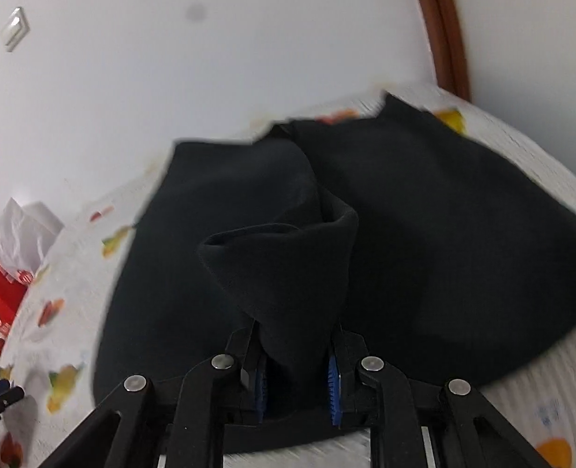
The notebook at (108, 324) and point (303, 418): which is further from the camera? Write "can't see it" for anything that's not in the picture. can't see it
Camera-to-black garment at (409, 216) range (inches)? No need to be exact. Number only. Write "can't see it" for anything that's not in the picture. 8
